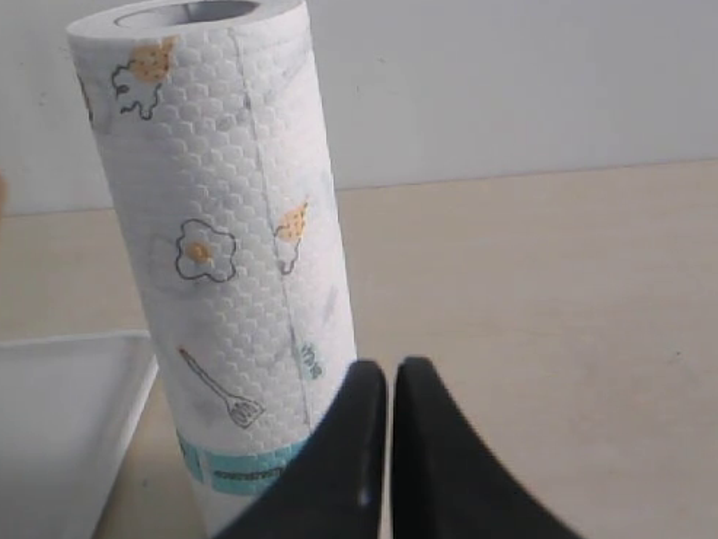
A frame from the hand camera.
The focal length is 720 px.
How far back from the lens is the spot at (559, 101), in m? 0.655 m.
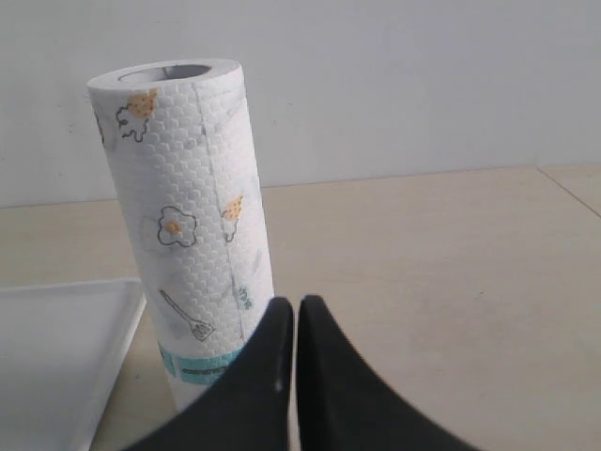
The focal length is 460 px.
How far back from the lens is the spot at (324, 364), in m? 0.083 m.
